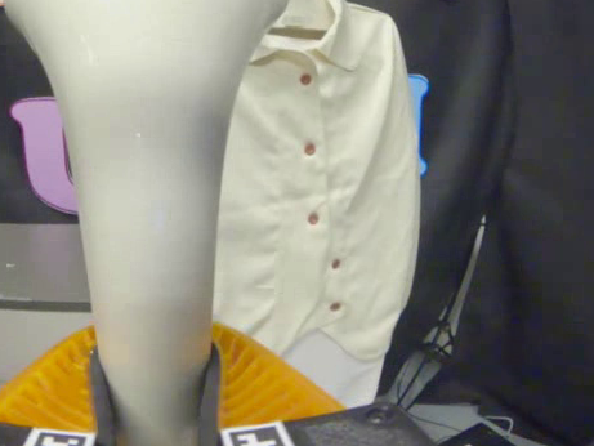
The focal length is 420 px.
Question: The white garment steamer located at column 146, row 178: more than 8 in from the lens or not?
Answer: no

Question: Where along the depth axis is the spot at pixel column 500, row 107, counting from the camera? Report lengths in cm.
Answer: About 109.2 cm.

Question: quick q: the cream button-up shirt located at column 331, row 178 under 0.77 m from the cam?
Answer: yes

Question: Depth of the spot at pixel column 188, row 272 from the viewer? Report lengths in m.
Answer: Maybe 0.101 m.

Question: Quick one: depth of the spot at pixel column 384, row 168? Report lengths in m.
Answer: The camera is 0.556 m from the spot at pixel column 384, row 168.

